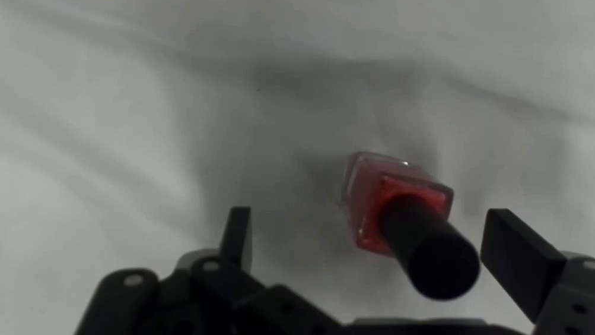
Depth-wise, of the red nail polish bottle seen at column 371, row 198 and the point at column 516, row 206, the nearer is the red nail polish bottle seen at column 371, row 198.
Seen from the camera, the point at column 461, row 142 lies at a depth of 17.9 cm.
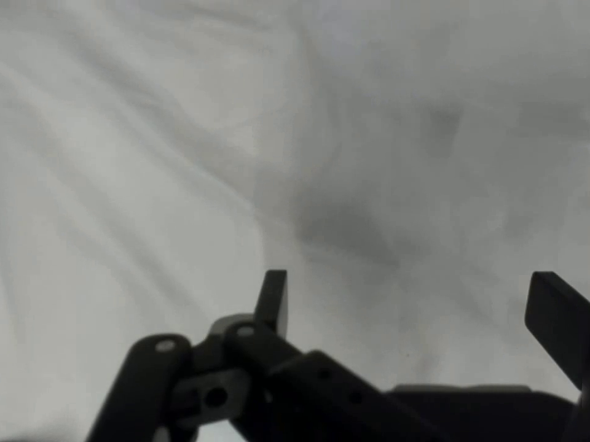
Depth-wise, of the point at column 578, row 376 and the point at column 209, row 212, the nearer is the point at column 578, row 376.
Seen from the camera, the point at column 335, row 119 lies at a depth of 19.8 cm.
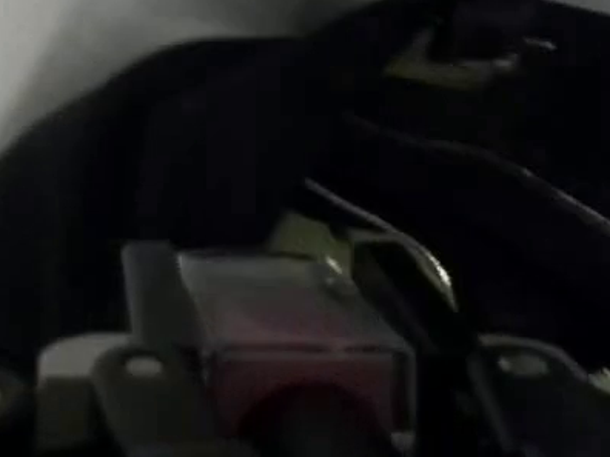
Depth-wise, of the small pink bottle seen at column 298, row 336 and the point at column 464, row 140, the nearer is the small pink bottle seen at column 298, row 336.
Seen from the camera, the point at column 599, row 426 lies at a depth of 12.4 cm.
